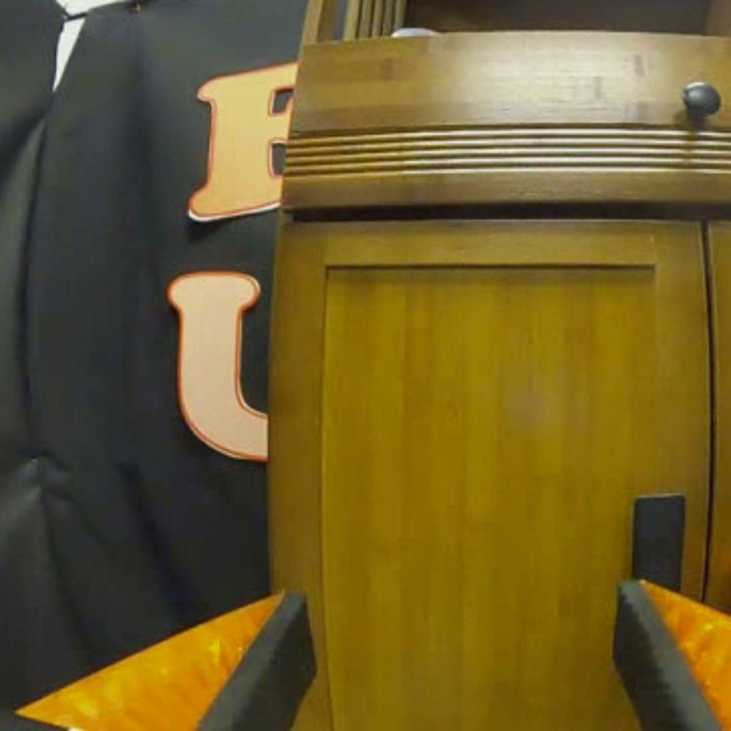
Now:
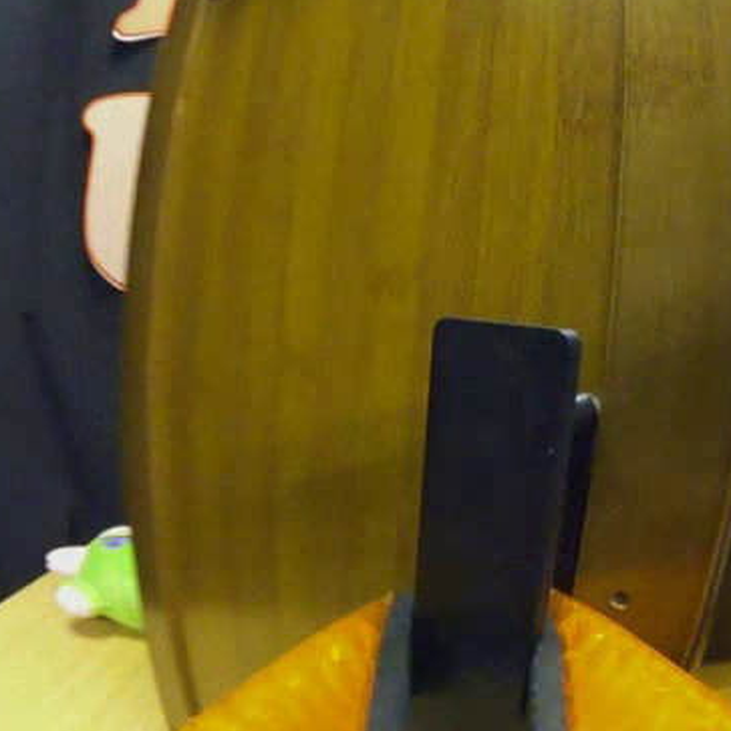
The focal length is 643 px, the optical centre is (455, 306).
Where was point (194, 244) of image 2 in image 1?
[328, 463]
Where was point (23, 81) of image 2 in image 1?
[106, 254]
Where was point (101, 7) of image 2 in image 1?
[171, 180]
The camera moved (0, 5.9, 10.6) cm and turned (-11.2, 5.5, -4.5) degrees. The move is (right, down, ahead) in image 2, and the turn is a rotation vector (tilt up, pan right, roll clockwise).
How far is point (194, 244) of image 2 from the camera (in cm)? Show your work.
Match in image 1: (328, 463)
Lens distortion: too large to triangulate
Depth by eye ≈ 27.6 cm
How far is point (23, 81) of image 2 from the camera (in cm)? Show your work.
Match in image 1: (106, 254)
Lens distortion: too large to triangulate
Depth by eye ≈ 79.8 cm
